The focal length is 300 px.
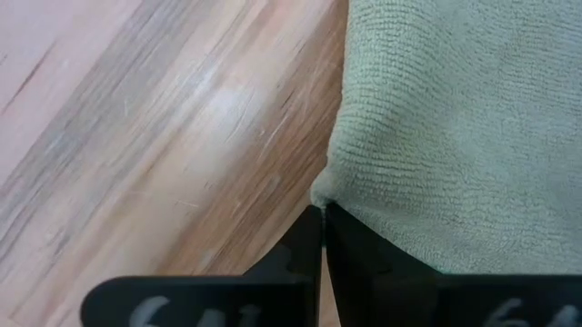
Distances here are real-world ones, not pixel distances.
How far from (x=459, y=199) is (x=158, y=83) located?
0.119 m

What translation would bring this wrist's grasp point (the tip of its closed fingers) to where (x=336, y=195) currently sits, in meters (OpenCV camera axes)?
(0.005, -0.009, -0.004)

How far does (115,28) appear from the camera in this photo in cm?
10.2

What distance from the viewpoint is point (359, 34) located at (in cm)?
10.5

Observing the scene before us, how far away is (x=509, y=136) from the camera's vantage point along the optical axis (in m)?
0.115

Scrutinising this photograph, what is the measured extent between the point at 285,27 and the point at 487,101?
84 millimetres

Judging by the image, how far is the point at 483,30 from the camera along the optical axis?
113 millimetres

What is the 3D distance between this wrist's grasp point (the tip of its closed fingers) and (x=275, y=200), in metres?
0.018

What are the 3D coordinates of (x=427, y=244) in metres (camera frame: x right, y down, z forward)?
(0.051, 0.030, 0.112)

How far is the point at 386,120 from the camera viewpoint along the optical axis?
0.342 feet

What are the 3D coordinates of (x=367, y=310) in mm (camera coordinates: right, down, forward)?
(15, 30, 61)

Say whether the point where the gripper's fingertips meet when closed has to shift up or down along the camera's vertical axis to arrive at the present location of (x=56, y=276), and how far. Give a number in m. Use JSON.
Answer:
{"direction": "down", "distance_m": 0.020}

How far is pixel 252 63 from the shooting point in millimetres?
107

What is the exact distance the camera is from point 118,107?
4.04 inches

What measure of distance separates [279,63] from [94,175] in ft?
0.253

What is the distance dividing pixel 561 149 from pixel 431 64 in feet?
0.212

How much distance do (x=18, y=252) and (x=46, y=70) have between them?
0.063m

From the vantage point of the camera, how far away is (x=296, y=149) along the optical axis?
11.0 cm

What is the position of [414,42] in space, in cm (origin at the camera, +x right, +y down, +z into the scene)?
(4.3, -4.5, 10.5)

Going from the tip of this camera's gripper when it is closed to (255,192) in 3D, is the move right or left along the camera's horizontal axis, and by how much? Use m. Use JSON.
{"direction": "left", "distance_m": 0.024}

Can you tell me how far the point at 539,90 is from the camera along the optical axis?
0.116 metres

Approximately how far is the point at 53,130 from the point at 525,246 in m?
0.181
